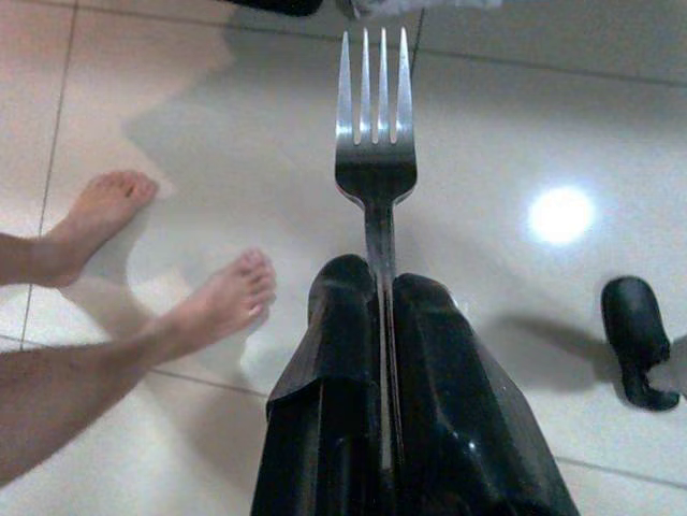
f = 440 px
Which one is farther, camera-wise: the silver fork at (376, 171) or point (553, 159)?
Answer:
point (553, 159)
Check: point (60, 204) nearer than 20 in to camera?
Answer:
No.
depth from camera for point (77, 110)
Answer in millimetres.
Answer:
742
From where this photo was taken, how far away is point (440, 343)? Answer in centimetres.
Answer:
6.8
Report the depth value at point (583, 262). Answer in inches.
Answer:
25.8
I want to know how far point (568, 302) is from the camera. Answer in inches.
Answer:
26.0
